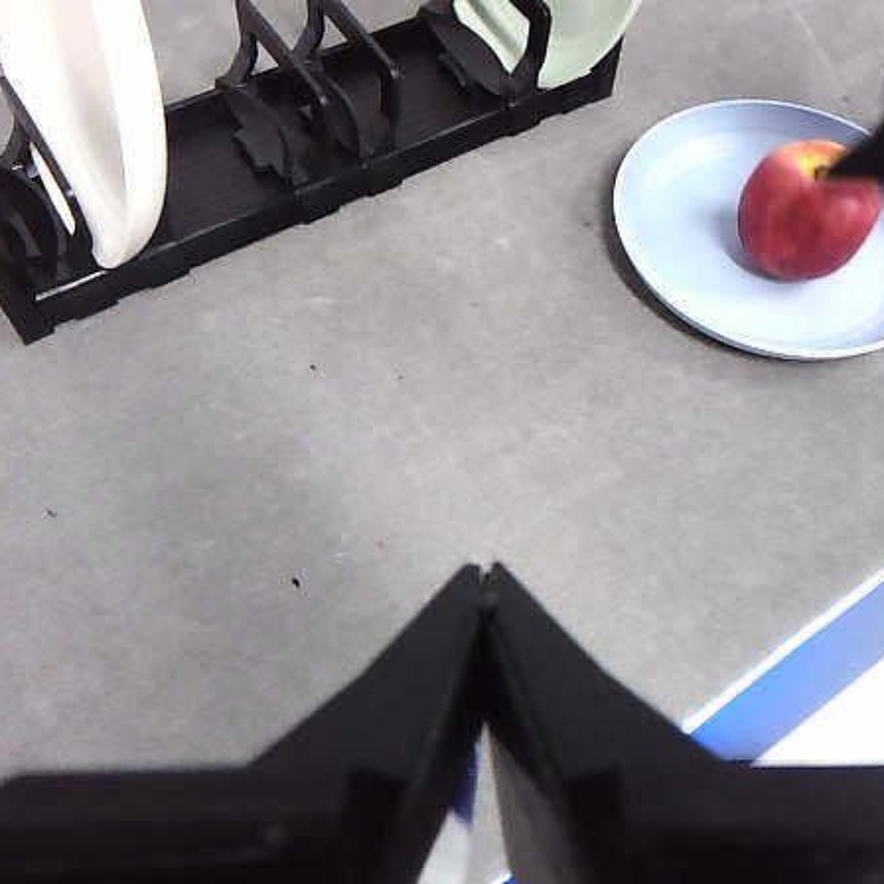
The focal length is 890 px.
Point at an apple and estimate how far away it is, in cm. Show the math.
Location: (808, 221)
Opposite edges: (760, 165), (851, 256)
Apparent span = √((851 - 760)² + (256 - 165)²) = 129 px
Real span ≈ 7.0 cm
Depth = focal length × real span / apparent span = 890 × 7.0 / 129 = 48.3 cm
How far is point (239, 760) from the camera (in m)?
0.381
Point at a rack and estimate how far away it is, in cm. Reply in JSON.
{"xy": [316, 133], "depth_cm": 55.0}
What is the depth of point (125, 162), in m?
0.397
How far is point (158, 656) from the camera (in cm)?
40.1
